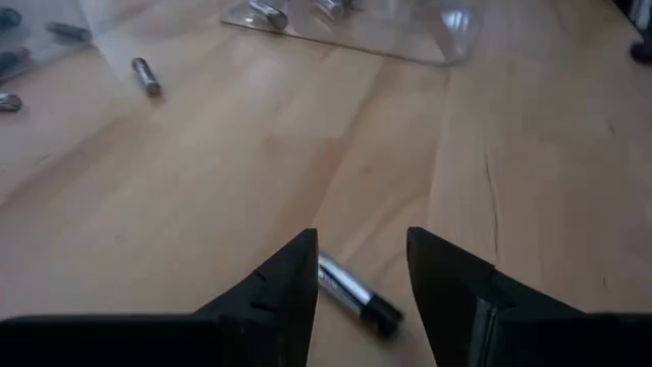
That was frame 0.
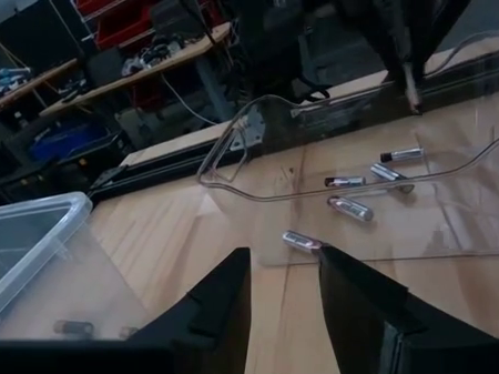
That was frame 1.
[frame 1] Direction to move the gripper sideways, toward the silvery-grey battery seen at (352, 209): right.
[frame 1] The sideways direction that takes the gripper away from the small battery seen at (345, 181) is left.
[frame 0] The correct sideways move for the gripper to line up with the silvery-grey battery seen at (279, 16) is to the left.
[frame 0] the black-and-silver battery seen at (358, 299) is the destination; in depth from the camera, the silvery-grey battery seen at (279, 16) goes closer
